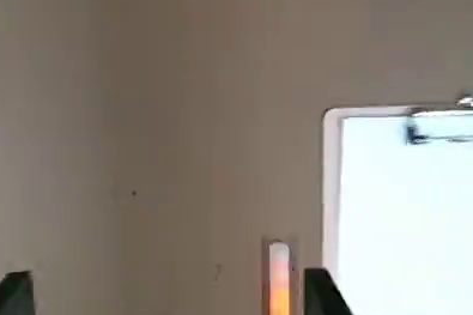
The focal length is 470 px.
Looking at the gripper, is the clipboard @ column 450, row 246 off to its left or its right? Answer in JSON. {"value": "right"}
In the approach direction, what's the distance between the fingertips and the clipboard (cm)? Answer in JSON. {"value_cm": 22.1}
